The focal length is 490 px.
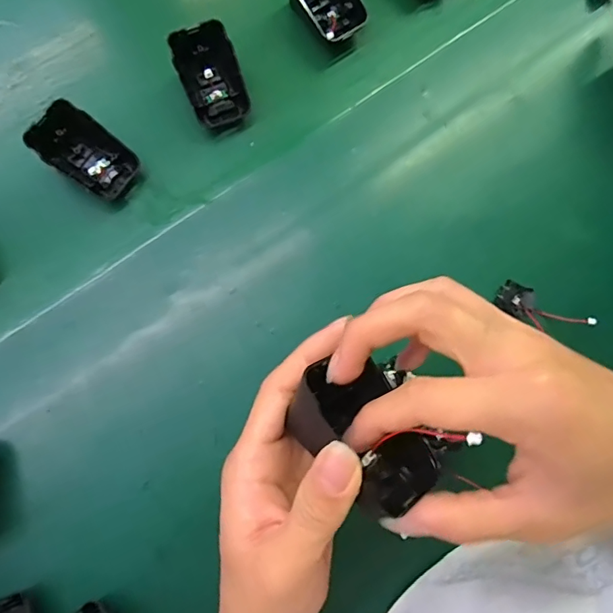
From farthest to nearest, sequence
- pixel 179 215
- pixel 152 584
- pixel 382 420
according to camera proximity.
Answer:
pixel 179 215 > pixel 152 584 > pixel 382 420

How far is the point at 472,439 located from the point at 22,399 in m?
0.297

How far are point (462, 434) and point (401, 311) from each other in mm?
52

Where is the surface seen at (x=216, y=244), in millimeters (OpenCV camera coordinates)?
(-65, -45, 356)

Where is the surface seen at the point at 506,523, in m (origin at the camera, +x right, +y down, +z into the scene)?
(0.077, 0.084, 0.190)

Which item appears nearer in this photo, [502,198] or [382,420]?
[382,420]

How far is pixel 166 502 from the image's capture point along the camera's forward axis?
0.321 m

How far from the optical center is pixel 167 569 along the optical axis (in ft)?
1.018

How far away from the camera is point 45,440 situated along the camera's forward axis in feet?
1.074

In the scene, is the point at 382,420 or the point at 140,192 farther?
the point at 140,192

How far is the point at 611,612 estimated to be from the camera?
0.231 m

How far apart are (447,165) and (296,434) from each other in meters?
0.250

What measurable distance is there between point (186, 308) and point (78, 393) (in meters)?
0.092

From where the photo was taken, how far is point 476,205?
373mm

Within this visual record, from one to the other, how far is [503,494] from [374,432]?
56mm

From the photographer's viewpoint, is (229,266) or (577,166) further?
(577,166)

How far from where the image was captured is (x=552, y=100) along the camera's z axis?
15.45 inches

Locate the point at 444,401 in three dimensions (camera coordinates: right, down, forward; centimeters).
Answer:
(5.3, 3.6, 18.7)

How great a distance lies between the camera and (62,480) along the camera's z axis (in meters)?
0.327

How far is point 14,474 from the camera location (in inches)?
12.95

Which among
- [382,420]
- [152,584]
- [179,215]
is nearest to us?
[382,420]

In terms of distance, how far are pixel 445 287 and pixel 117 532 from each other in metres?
0.265

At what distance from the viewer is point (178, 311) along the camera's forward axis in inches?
13.58
